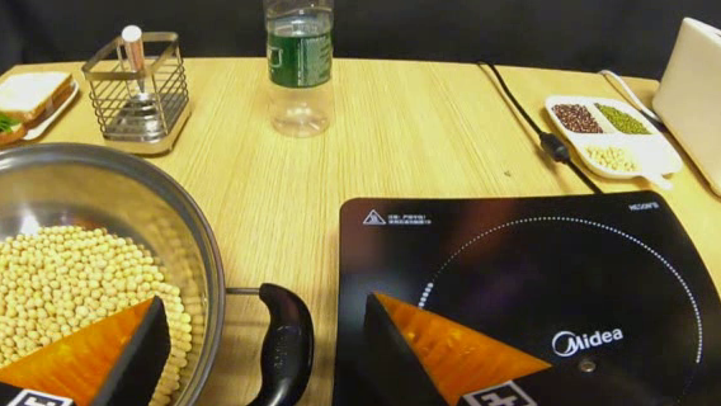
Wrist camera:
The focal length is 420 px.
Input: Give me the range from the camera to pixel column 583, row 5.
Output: 0.541 meters from the camera.
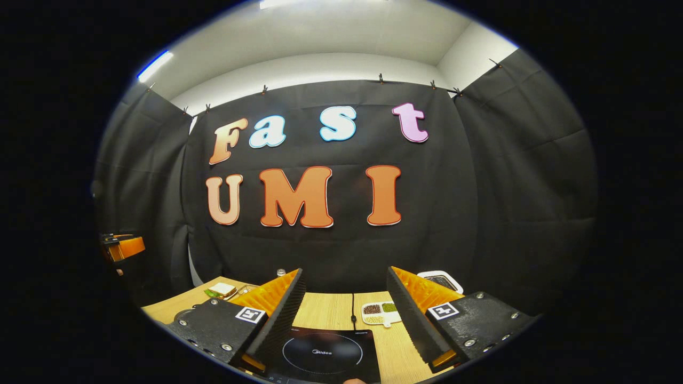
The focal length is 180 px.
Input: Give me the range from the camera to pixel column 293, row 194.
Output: 0.784 meters from the camera.
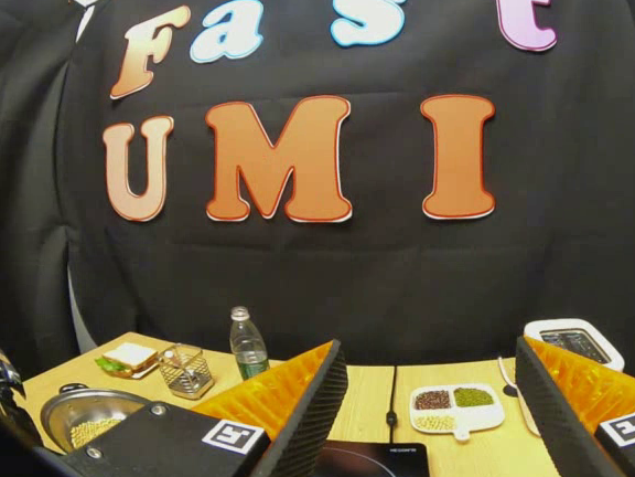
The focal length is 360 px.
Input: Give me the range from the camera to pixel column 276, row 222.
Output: 0.826 meters from the camera.
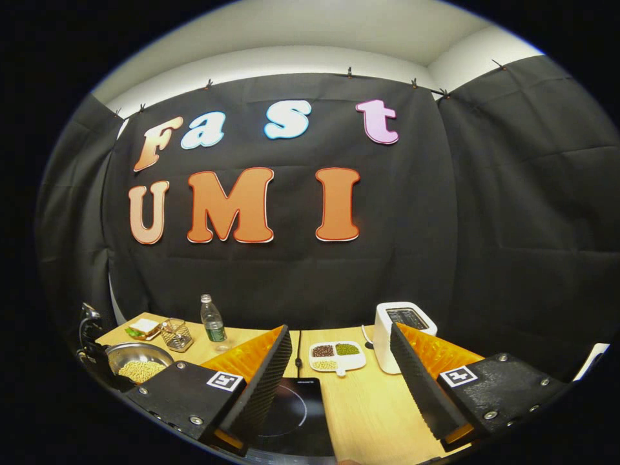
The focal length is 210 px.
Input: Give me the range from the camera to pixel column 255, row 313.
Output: 0.751 meters from the camera.
